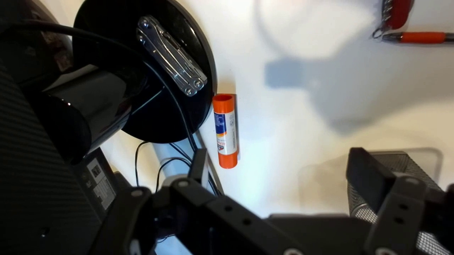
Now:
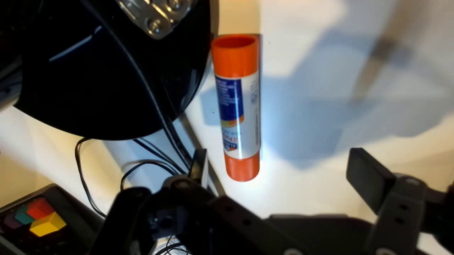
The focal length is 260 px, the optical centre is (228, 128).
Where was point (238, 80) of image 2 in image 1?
[223, 114]
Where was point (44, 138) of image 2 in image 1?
[120, 142]
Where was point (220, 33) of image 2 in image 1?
[216, 93]
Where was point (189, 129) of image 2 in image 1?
[200, 138]
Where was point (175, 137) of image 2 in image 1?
[193, 141]
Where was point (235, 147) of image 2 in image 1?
[223, 148]
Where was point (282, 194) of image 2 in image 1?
[253, 182]
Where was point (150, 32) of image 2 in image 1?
[187, 94]
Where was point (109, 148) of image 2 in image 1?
[155, 149]
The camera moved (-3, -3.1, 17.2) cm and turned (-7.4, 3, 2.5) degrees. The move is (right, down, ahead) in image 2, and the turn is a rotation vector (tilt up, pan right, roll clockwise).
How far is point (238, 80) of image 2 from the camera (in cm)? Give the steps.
Same point in image 1: (223, 114)
Lens distortion: small
Without the rotation = (223, 114) rotated by (7.4, -3, -2.5) degrees = (208, 80)
Shift in x = 208 − 238 = -30 px
Pixels from centre = 208 − 228 = -20 px
Depth = (focal length × move right − pixels from centre × move ahead) ÷ shift = (260 × (-3) − (-20) × 17.2) ÷ (-30) = (-780 − (-344)) ÷ (-30) = -436 ÷ (-30) = 14.5 cm
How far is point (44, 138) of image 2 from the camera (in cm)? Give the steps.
Same point in image 1: (120, 142)
Lens distortion: small
Without the rotation = (120, 142) rotated by (7.4, -3, -2.5) degrees = (104, 113)
Shift in x = 104 − 44 = 60 px
Pixels from centre = 104 − 228 = -124 px
Depth = (focal length × move right − pixels from centre × move ahead) ÷ shift = (260 × (-3) − (-124) × 17.2) ÷ 60 = (-780 − (-2132.8)) ÷ 60 = 1352.8 ÷ 60 = 22.5 cm
